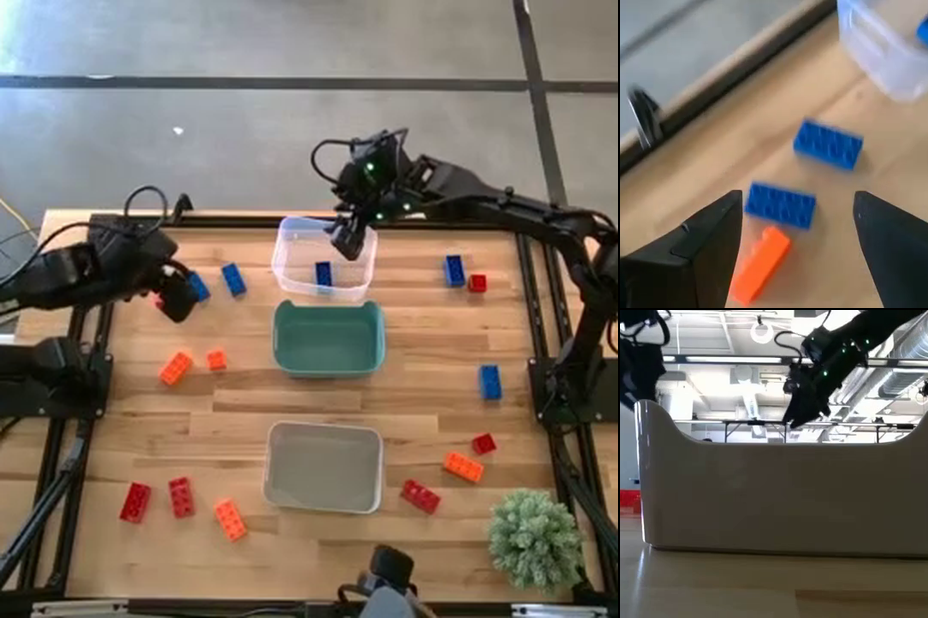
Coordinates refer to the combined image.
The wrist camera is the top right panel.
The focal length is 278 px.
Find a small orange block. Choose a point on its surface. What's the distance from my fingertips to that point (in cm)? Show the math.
Where the fingertips would meet: pixel (804, 205), depth ≈ 11.0 cm
Small orange block: pixel (762, 264), depth ≈ 23.8 cm
Forward = object depth - fingertip depth = 23.8 - 11.0 = 12.8 cm
Right of the fingertips ≈ -2.4 cm
Down from the fingertips ≈ 7.4 cm
Straight-line distance = sqrt(forward^2 + right^2 + down^2) = sqrt(12.8^2 + (-2.4)^2 + 7.4^2) = 15.0 cm
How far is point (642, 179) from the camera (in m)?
0.30
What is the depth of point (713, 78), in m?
0.33
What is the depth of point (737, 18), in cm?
153.9
